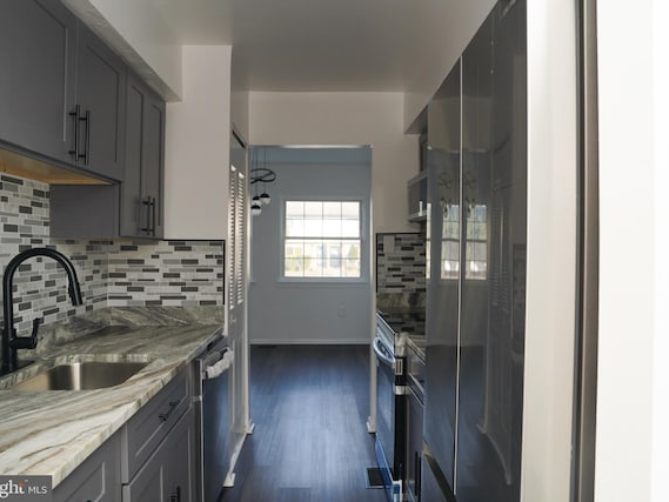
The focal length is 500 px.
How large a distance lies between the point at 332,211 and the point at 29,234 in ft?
17.2

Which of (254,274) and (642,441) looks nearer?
(642,441)

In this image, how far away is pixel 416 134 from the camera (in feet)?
12.1

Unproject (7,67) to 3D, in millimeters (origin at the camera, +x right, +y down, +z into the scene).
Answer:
(-865, -486, 1360)

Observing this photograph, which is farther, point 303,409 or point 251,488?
point 303,409

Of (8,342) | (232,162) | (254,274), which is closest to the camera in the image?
(8,342)

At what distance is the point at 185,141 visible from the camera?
292 cm

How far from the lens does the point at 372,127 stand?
3707 mm

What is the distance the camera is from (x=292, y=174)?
279 inches

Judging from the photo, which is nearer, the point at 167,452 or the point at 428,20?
the point at 167,452

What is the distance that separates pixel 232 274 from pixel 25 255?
1.43 m

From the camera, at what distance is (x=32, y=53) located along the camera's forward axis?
1492 mm

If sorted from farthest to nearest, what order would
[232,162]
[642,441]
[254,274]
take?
1. [254,274]
2. [232,162]
3. [642,441]

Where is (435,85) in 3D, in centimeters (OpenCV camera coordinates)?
(54, -89, 270)

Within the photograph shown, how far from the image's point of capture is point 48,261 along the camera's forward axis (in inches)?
89.1

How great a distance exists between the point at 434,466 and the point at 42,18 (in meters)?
1.76

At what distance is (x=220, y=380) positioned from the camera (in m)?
2.67

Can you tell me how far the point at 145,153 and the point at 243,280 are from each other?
1.32 meters

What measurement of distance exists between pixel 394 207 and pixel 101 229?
2.10m

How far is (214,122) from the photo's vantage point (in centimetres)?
292

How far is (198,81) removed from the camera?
2934 millimetres

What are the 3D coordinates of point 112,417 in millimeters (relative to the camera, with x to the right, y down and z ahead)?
(-562, 423, 1293)

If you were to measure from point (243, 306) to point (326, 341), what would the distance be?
358 cm
